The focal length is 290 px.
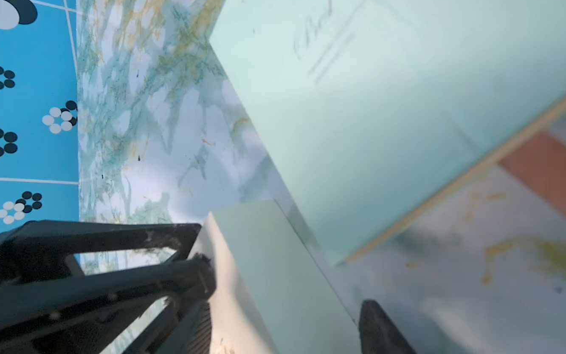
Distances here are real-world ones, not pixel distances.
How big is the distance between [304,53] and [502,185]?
63 mm

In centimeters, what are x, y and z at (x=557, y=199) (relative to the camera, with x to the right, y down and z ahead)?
(6.6, 0.5, 7.1)

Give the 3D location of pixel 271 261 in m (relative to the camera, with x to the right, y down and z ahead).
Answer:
(-0.004, 0.031, 0.115)

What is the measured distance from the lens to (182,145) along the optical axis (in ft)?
0.676

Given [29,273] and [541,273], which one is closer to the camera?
[541,273]

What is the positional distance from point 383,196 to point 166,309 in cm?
9.3

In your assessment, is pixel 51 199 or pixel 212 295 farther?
pixel 51 199

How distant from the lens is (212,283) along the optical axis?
11.7cm

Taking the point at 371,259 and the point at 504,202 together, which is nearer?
the point at 504,202

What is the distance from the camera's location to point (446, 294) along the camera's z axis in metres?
0.090

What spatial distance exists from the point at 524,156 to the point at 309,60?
6.0 centimetres

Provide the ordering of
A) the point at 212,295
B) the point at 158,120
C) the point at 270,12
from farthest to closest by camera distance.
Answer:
the point at 158,120 → the point at 212,295 → the point at 270,12

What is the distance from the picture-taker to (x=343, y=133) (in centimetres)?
7.1

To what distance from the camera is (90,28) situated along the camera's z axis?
1.295 feet

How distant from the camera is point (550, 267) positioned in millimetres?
73

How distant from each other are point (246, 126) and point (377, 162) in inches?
3.88

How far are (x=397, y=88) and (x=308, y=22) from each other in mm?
32

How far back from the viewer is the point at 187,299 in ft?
0.372

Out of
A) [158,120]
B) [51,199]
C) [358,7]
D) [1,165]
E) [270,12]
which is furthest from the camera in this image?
[51,199]

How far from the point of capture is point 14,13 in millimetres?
467

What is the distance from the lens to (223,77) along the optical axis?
0.166m

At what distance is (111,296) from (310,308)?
7.1cm

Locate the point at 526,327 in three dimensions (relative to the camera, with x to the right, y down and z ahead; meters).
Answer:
(0.062, 0.036, 0.077)
